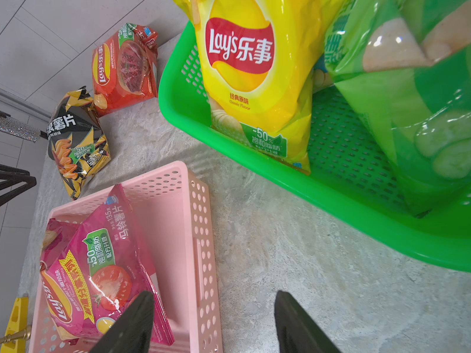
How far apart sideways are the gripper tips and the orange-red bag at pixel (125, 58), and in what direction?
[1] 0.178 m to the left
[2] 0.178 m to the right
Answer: 1
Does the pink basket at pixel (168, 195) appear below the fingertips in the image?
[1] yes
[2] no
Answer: 2
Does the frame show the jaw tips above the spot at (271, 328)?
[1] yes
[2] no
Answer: 1
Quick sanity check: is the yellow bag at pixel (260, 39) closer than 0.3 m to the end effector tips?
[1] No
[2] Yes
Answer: 2
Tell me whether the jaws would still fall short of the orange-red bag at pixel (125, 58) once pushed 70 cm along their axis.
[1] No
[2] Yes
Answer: 1
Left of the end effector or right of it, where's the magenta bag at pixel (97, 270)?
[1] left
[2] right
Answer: 1
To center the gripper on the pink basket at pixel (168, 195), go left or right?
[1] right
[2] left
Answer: 2
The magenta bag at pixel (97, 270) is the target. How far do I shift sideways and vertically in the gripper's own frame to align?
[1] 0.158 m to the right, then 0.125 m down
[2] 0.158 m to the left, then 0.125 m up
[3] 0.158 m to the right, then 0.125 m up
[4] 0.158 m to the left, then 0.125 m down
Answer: 4
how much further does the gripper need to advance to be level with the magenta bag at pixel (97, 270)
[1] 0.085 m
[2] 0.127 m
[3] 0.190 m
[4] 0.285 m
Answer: 2
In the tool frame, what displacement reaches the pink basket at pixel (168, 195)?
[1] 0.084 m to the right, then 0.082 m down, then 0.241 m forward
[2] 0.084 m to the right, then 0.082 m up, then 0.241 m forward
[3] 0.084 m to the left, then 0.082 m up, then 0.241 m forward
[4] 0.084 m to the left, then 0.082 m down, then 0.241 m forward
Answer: 4
